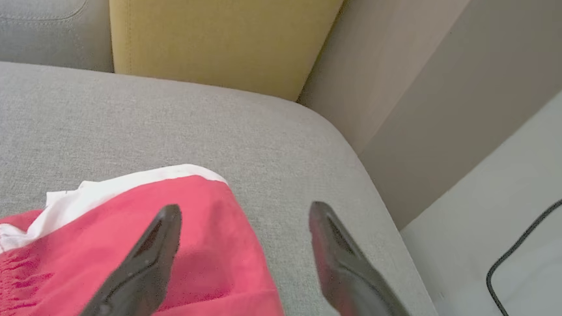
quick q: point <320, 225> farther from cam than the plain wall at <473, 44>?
No
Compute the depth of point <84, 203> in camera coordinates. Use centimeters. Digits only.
16.5
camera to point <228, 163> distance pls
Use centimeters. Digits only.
28.8
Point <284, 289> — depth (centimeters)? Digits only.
21.9
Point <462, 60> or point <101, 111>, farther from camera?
point <462, 60>
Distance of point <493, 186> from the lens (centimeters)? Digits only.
54.7
